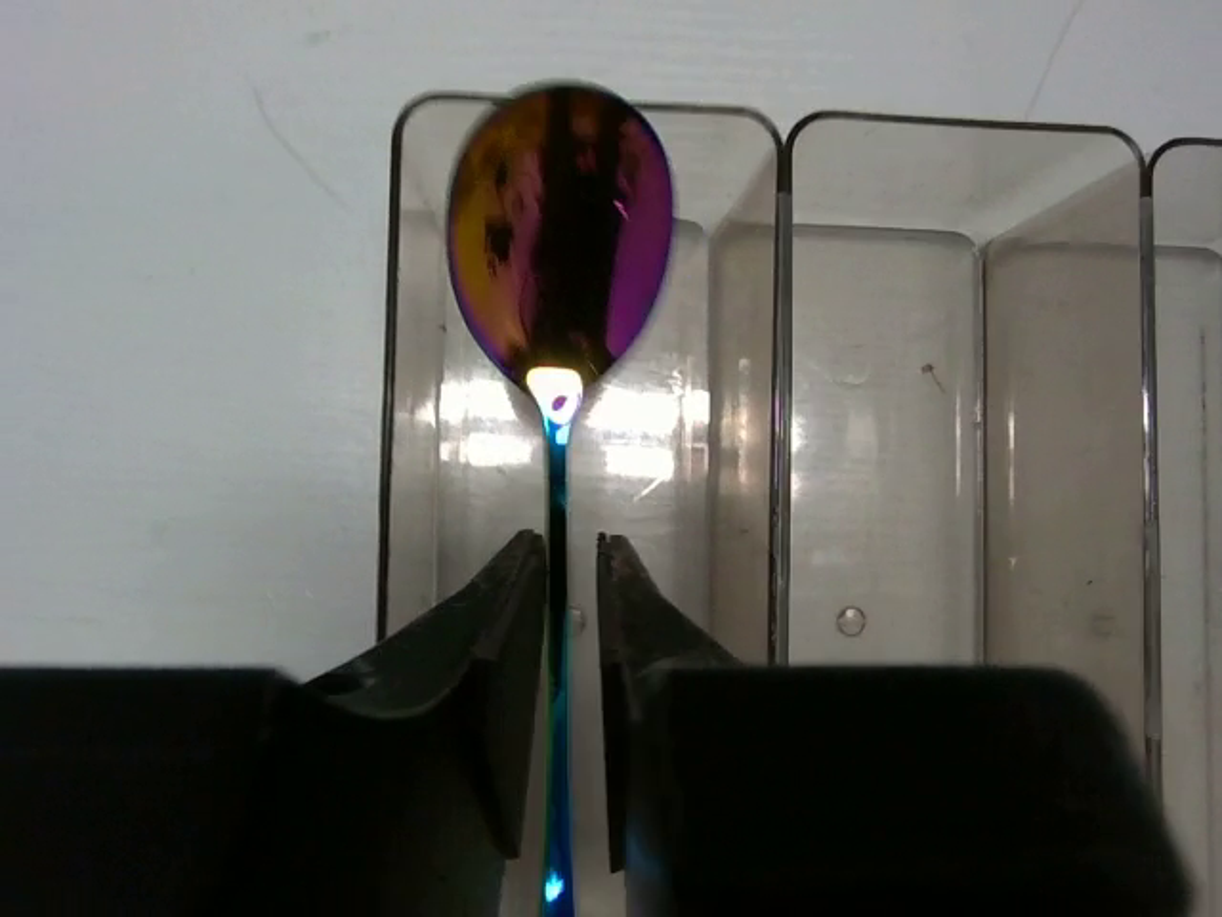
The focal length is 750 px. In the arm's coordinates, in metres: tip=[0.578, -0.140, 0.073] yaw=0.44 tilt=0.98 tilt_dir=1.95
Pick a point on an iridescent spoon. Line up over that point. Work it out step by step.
Iridescent spoon: at (562, 191)
Going straight down, the gripper lands at: (560, 545)
Error right in the picture: about -0.002 m
Error up in the picture: about 0.071 m
Picture right, in the arm's axes = (cos(yaw), sin(yaw)) = (cos(0.44), sin(0.44)) = (0.905, 0.426)
Picture up, in the arm's axes = (-sin(yaw), cos(yaw)) = (-0.426, 0.905)
Move = error right * picture right + error up * picture up = -0.002 * (0.905, 0.426) + 0.071 * (-0.426, 0.905) = (-0.032, 0.063) m
New position = tip + move = (0.578, -0.140) + (-0.032, 0.063) = (0.546, -0.077) m
Distance to move = sqrt((-0.032)^2 + 0.063^2) = 0.071 m
Lined up before the move (within 0.02 m)? 0.071 >= 0.02, so no
